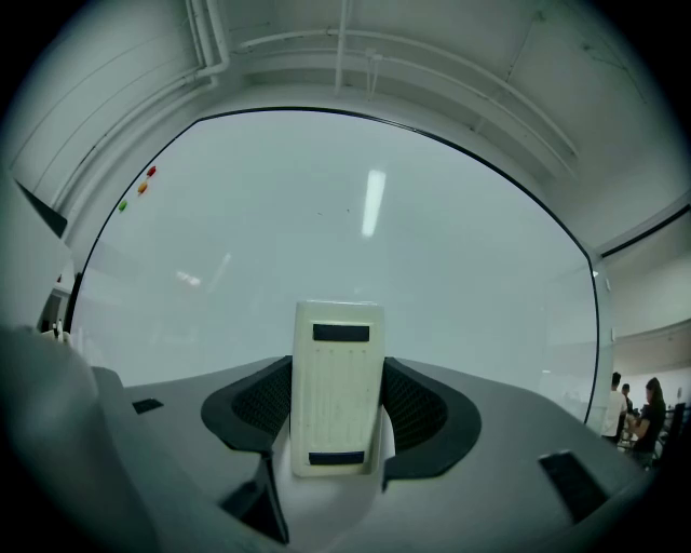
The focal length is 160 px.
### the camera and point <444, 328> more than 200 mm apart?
no

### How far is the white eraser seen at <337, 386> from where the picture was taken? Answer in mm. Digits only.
77

